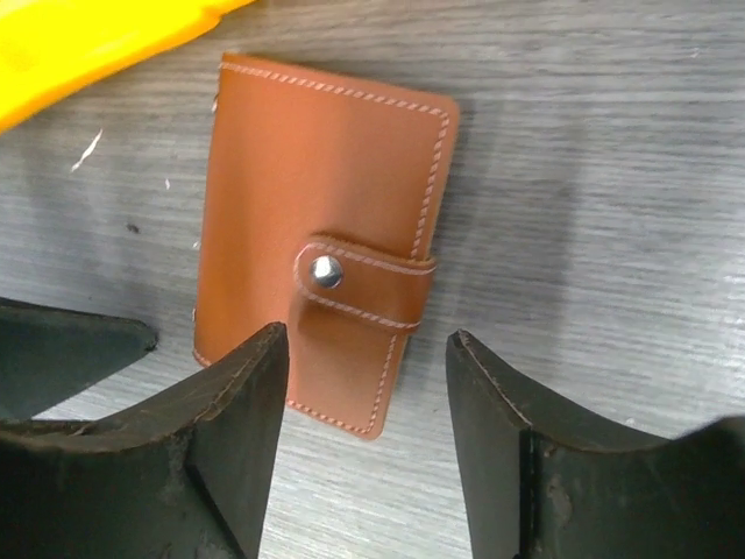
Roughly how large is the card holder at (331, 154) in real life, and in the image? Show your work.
Physical span ≈ 10.3 cm
Opposite edges: (290, 406), (342, 76)
Span in pixels = √((342 - 290)² + (406 - 76)²) = 334 px
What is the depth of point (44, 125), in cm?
20.3
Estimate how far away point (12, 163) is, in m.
0.22
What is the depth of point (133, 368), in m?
0.22
